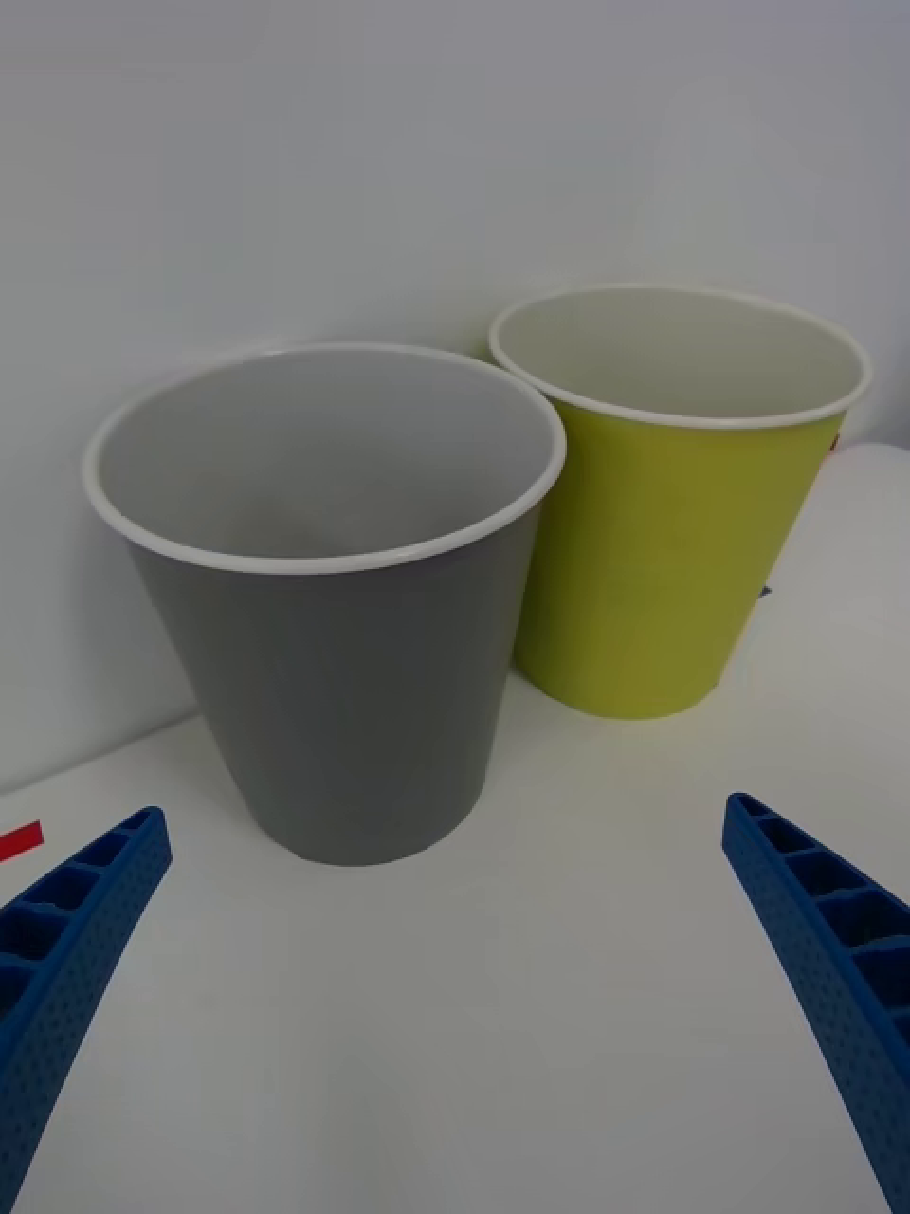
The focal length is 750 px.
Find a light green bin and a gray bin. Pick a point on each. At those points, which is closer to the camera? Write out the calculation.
Light green bin: pixel (656, 552), depth ~ 40.2 cm
Gray bin: pixel (361, 664), depth ~ 30.0 cm
Compare the depths: 30.0 < 40.2
Closer: gray bin
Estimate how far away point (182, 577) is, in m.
0.269
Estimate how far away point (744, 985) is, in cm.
36.7
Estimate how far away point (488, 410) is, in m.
0.389
